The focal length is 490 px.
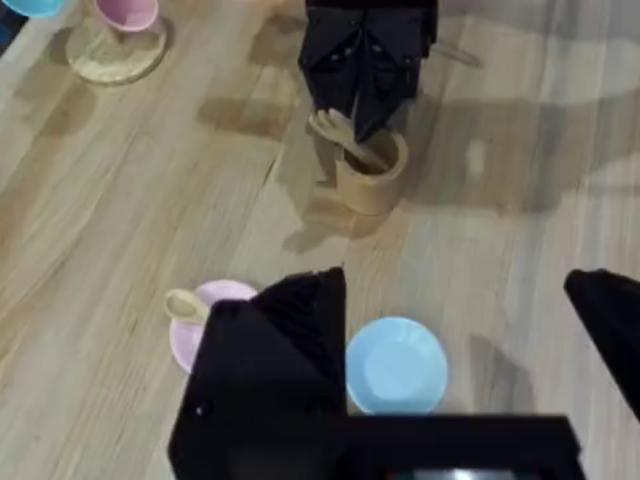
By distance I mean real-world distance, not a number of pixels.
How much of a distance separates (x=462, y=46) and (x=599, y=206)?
0.211 metres

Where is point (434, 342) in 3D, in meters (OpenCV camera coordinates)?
(0.087, 0.078, 0.366)

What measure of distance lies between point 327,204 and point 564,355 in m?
0.229

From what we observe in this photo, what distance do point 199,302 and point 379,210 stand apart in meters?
0.166

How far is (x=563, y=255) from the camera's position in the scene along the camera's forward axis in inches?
15.65

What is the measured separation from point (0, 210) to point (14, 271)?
6.4cm

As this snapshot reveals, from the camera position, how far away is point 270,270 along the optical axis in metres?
0.410

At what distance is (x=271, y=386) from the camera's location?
0.372ft

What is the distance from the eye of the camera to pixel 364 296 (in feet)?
1.296

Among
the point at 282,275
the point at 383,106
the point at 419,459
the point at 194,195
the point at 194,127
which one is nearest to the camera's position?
the point at 419,459

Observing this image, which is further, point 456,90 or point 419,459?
point 456,90

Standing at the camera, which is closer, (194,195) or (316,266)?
(316,266)

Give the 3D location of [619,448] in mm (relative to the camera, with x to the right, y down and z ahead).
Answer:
(216, 151, 337)

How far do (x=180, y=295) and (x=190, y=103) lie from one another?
20.3 cm

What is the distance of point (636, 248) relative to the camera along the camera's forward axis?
0.395 m

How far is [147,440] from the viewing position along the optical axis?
363 millimetres

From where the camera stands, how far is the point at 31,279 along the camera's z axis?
42.1 centimetres

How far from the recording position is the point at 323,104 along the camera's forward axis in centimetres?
36.5

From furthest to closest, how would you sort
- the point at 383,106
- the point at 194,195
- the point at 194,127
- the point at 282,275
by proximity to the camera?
1. the point at 194,127
2. the point at 194,195
3. the point at 282,275
4. the point at 383,106

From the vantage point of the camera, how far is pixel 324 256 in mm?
411

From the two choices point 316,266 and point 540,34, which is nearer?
point 316,266

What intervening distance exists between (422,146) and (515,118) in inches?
3.76

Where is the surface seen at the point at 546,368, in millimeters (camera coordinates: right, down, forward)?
(173, 99, 363)
